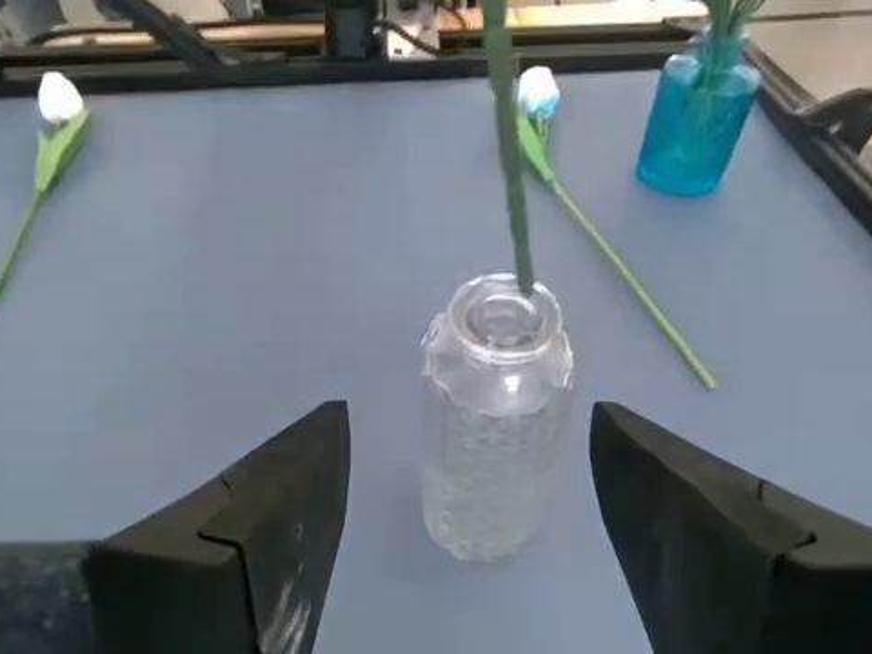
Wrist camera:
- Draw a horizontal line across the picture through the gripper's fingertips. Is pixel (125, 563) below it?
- Yes.
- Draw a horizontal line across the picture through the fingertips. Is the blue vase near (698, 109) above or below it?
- The blue vase near (698, 109) appears above the fingertips in the picture.
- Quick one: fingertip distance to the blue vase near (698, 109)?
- About 0.378 meters from the blue vase near (698, 109).
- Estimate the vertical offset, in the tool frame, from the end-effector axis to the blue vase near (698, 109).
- Move the gripper 0.056 meters up.
